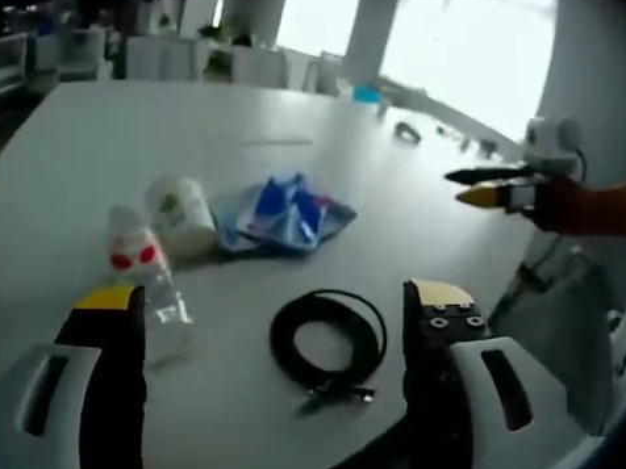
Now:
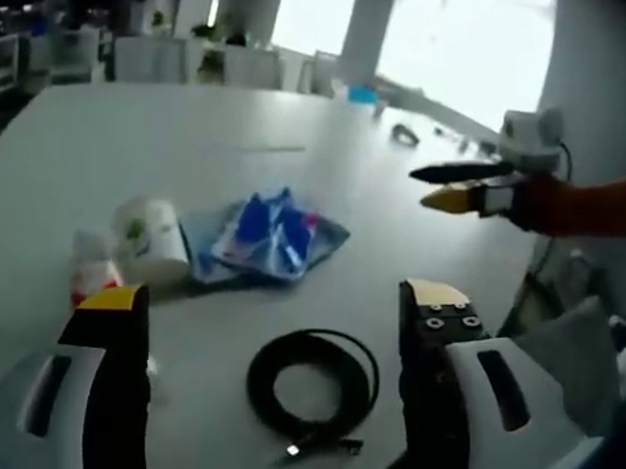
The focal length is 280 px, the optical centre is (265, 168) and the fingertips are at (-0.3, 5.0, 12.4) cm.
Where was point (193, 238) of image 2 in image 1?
[219, 213]
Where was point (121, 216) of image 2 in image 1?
[154, 192]
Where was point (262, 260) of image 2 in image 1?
[281, 232]
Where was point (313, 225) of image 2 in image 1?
[324, 205]
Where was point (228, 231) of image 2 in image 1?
[249, 208]
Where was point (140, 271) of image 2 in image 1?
[174, 239]
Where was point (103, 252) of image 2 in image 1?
[138, 224]
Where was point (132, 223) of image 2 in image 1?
[165, 198]
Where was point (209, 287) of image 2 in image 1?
[235, 255]
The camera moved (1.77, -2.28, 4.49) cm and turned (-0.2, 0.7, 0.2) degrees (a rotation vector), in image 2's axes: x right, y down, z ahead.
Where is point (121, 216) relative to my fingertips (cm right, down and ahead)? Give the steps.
In image 1: (154, 192)
Lens distortion: too large to triangulate
Depth ≈ 25.9 cm
Right of the camera ≈ -14.9 cm
Down from the camera ≈ 4.9 cm
Offset = (right, down, depth) - fingertips = (-14.9, 4.9, 25.9) - (-0.3, 5.0, 12.4) = (-14.6, -0.1, 13.5) cm
Between the fingers? no
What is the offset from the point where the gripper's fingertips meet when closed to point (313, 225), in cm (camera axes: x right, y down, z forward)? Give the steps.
In image 1: (324, 205)
Lens distortion: small
With the camera's turn undone = (324, 205) rotated by (0.2, -0.7, -0.2) degrees = (321, 204)
Shift in y = 204 - 225 = -21 px
Pixels from centre = 204 - 168 = 36 px
Depth = (focal length · move down - pixels from centre · move ahead) / shift = (280 · (-2.28) - 36 · 4.49) / (-21) = (-638.4 - 161.64) / (-21) = -800.04 / (-21) = 38.1 cm
Right of the camera ≈ 6.7 cm
Down from the camera ≈ 7.9 cm
Offset = (right, down, depth) - fingertips = (6.7, 7.9, 38.1) - (-0.3, 5.0, 12.4) = (7.0, 2.9, 25.7) cm
Between the fingers? no
